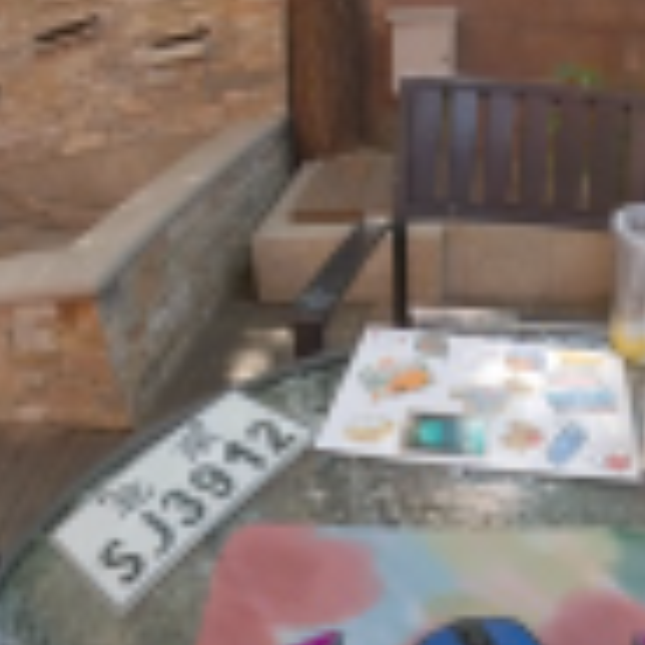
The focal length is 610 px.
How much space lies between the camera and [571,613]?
26.0 centimetres

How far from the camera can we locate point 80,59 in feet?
9.743

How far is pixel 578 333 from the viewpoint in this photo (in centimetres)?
49.3

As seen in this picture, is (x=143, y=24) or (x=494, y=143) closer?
(x=494, y=143)

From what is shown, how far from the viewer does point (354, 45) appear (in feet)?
9.340

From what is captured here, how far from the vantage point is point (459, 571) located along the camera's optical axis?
29.5 centimetres

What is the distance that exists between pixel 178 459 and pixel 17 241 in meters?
3.339

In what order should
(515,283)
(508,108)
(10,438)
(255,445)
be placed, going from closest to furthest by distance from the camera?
(255,445) → (508,108) → (10,438) → (515,283)

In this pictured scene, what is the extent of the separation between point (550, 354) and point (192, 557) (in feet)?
1.011

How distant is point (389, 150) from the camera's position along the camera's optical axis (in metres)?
3.015

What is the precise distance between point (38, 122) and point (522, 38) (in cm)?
269.1

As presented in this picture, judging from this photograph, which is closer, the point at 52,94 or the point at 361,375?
the point at 361,375

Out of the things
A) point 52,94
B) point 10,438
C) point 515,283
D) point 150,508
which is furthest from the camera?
point 52,94

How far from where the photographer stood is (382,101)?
3.043 meters

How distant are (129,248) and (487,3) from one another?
2192 mm

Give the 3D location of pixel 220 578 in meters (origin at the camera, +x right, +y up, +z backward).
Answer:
(-0.060, -0.133, -0.309)

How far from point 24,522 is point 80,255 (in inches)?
27.39

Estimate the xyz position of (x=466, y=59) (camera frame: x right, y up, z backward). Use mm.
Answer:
(647, 1362, -2879)

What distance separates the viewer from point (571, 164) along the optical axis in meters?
0.990

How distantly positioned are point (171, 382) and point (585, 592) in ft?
5.409

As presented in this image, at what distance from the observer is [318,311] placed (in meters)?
0.725

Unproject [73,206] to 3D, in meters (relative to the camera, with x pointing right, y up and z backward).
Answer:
(-1.515, 0.718, -3.397)

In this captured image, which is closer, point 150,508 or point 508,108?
point 150,508
